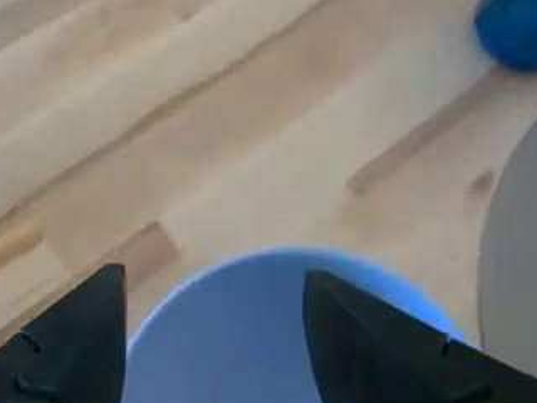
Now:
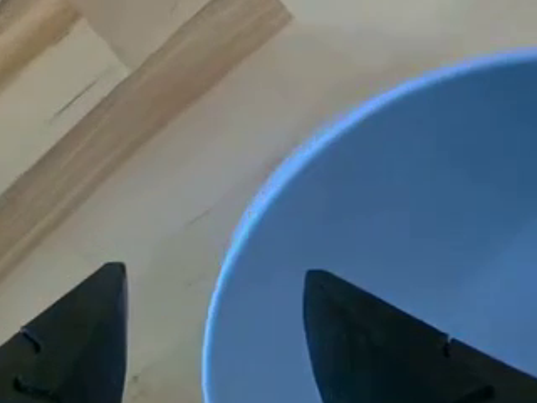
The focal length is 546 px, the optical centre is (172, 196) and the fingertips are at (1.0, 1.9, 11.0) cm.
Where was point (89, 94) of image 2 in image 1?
[41, 289]
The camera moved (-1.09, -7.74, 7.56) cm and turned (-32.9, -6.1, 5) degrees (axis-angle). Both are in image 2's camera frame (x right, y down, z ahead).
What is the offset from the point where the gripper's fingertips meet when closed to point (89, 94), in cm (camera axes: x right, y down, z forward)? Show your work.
In image 1: (41, 289)
Lens distortion: small
Corrected for the turn = (41, 289) rotated by (32.9, 6.1, -5) degrees = (91, -27)
Shift in y = -27 - 94 = -121 px
Pixels from centre = -27 - 196 = -223 px
Depth = (focal length · move down - pixels from centre · move ahead) / shift = (546 · (-7.74) - (-223) · 7.56) / (-121) = (-4226.04 - (-1685.88)) / (-121) = -2540.16 / (-121) = 21.0 cm
Right of the camera = (x - centre x) · depth / focal length = (89 - 172) · 21.0 / 546 = -3.2 cm
Down from the camera = (y - centre y) · depth / focal length = (94 - 196) · 21.0 / 546 = -3.9 cm
From the fingertips = (right, down, depth) - fingertips = (-3.2, -3.9, 21.0) - (1.0, 1.9, 11.0) = (-4.2, -5.8, 10.0) cm
Between the fingers? no
